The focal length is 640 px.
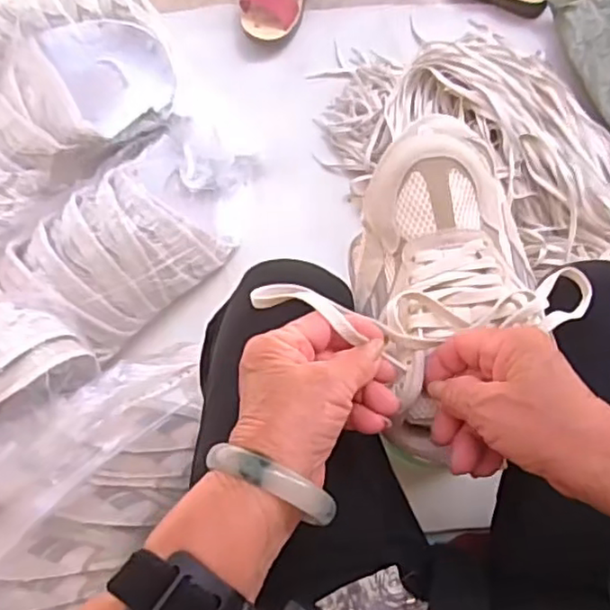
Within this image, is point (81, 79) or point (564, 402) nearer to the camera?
point (564, 402)

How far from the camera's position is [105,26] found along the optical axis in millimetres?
846

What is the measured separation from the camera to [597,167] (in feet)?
2.665

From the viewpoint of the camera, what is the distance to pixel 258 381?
317mm

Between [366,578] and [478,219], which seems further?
[478,219]

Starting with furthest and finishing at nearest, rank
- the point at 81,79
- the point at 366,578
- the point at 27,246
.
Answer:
the point at 81,79, the point at 27,246, the point at 366,578

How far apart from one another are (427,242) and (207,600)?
24.3cm

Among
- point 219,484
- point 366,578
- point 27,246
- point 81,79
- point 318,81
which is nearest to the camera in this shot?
point 219,484

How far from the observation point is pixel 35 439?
67.0 centimetres

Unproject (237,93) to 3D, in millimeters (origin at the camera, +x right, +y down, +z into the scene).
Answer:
(-96, -312, 982)

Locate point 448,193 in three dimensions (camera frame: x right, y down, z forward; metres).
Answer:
(0.092, -0.070, 0.402)

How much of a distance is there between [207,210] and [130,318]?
0.599 feet

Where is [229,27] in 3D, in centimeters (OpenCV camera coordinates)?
(-10.9, -41.7, 100.7)

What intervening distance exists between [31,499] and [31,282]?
0.243 m

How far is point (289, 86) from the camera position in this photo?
0.991 metres

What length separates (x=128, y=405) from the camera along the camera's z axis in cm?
69.2

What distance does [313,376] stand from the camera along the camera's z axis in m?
0.311

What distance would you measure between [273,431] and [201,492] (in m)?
0.041

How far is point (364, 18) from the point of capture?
101.4 cm

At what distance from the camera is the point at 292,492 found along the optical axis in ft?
0.942

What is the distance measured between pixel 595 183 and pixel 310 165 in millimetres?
389

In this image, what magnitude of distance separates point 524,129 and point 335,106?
0.297 metres

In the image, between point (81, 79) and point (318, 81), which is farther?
point (318, 81)
